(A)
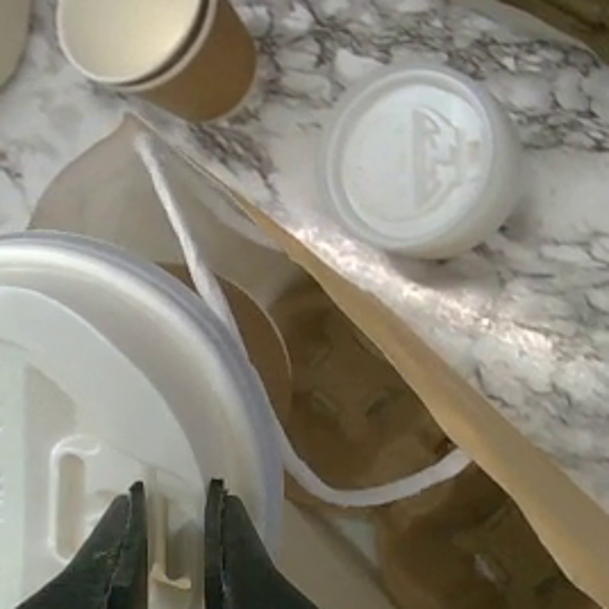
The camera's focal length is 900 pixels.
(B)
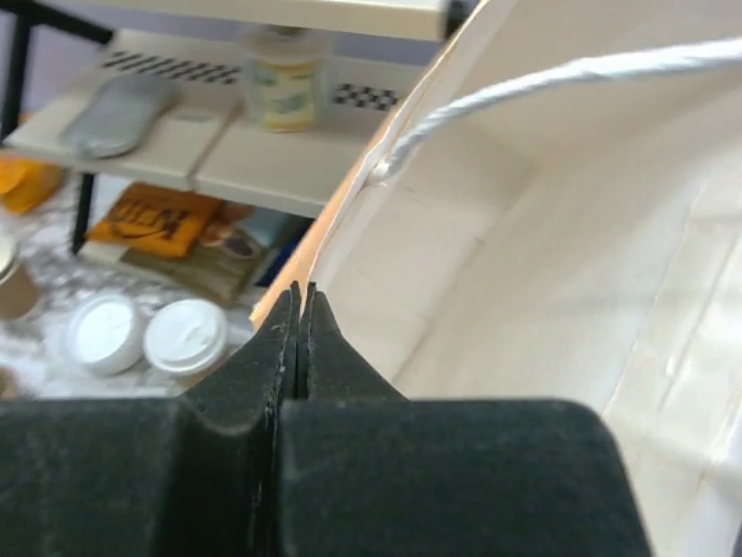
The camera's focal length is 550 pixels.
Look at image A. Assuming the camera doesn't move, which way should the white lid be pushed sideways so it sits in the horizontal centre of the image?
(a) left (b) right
(a) left
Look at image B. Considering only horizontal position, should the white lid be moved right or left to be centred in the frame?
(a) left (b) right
(b) right
